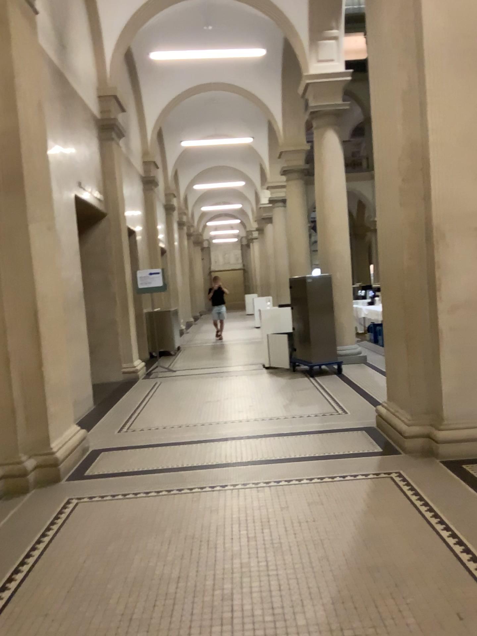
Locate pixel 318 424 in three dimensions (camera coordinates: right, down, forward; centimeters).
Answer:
(74, 102, 492)

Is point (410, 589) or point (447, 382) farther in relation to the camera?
point (447, 382)

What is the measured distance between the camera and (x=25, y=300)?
412 cm

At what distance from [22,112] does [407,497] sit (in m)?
4.03

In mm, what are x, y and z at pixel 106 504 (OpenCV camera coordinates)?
(-901, 1278, 3566)

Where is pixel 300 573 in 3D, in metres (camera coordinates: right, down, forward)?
(0.30, 1.25, 2.54)

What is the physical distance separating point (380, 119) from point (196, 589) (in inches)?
141

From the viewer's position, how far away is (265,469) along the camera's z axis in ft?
13.0

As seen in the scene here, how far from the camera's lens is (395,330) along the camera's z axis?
14.6 ft

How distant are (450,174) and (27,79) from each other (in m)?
3.45

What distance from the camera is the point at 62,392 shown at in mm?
4527

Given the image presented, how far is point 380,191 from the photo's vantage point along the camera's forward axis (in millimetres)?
4266

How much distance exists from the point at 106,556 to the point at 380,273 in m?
3.03

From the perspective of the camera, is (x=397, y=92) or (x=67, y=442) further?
(x=67, y=442)

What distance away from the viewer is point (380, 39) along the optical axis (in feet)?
13.5

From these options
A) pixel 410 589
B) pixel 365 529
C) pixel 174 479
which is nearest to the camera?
pixel 410 589

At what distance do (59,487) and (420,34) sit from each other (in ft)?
14.3

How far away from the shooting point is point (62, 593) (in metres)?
2.52

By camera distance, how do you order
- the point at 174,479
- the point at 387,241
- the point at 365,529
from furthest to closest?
the point at 387,241 > the point at 174,479 > the point at 365,529

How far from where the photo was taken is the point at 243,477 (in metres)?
3.86

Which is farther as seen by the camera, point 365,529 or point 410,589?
point 365,529

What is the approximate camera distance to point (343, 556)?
266 centimetres

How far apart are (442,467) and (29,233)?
3592mm
